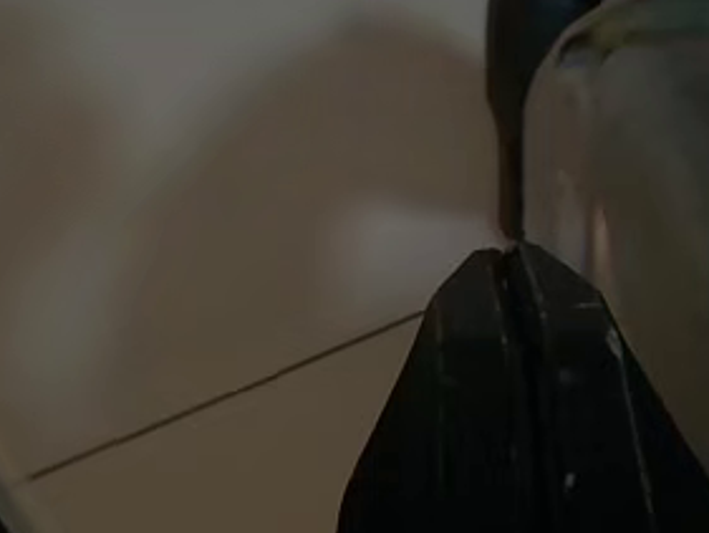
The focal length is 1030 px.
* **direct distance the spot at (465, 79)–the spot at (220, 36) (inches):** 6
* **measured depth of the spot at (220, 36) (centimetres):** 58
